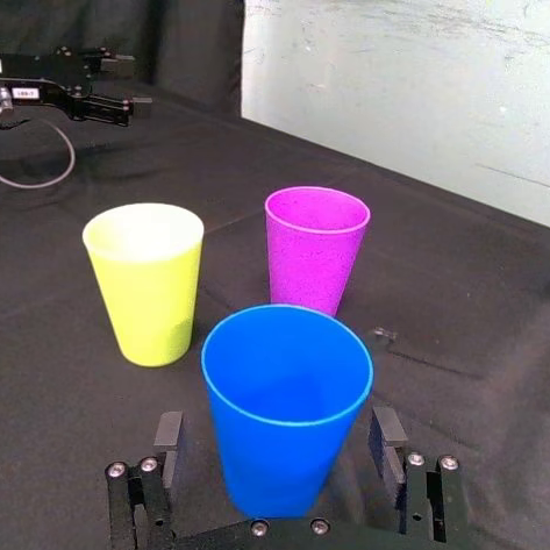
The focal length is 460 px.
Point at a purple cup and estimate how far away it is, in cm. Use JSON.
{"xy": [315, 237], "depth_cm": 25.4}
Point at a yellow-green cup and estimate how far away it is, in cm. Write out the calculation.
Pixel: (142, 244)
Endpoints: (143, 204), (143, 365)
Size in the image = 365 − 204 = 161 px
True size ≈ 9.5 cm
Distance = focal length × true size / size in the image = 460 × 9.5 / 161 = 27.1 cm
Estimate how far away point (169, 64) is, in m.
0.936
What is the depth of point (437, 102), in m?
0.744
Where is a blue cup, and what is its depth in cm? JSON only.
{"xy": [288, 375], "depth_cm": 21.4}
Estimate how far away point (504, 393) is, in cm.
27.1
